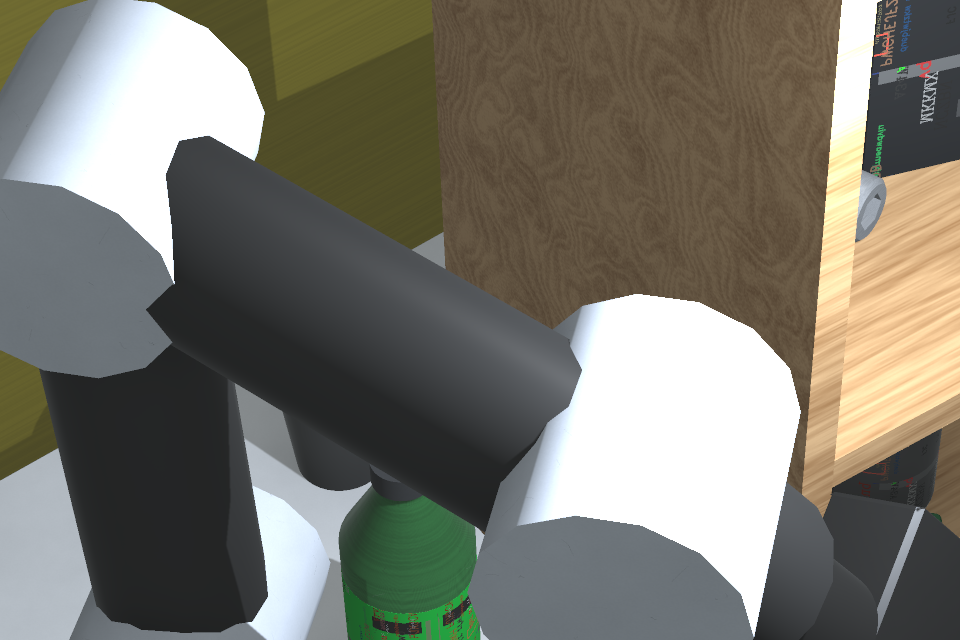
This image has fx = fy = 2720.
1. The bottle @ (x=406, y=566) vs the surface at (x=165, y=361), which is nearer the lens?
Options: the surface at (x=165, y=361) | the bottle @ (x=406, y=566)
the surface at (x=165, y=361)
2. Along the viewing direction, how far away is the surface at (x=301, y=467)?
Options: 2497 millimetres | 880 millimetres | 523 millimetres | 1483 millimetres
1483 millimetres
3. Which is further into the scene, the surface at (x=903, y=5) or the surface at (x=326, y=514)?
Options: the surface at (x=326, y=514) | the surface at (x=903, y=5)
the surface at (x=326, y=514)
4. Checking: how far is the surface at (x=301, y=467) from the bottle @ (x=406, y=566)?
Options: 497 millimetres | 230 millimetres
230 millimetres
5. What's the camera's distance to the surface at (x=843, y=624)?
Options: 986 millimetres | 1544 millimetres
986 millimetres
